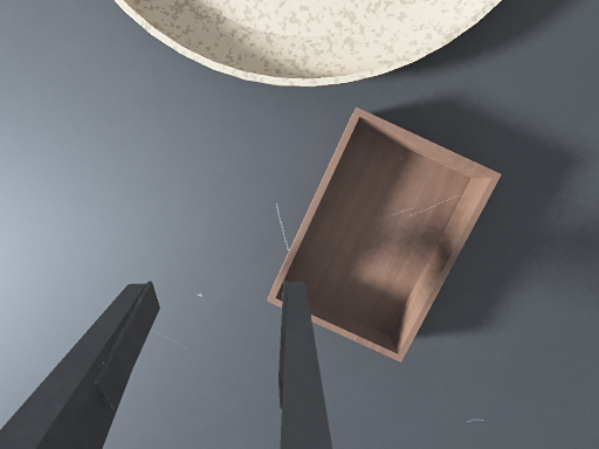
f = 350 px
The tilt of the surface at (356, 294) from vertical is 90 deg.
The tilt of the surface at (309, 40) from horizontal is 15 deg.
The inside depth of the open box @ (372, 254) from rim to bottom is 16 millimetres.
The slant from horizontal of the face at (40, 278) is 0 deg.
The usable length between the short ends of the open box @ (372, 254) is 71 millimetres.
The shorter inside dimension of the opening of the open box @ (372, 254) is 50 millimetres.
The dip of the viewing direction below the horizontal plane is 82 deg.
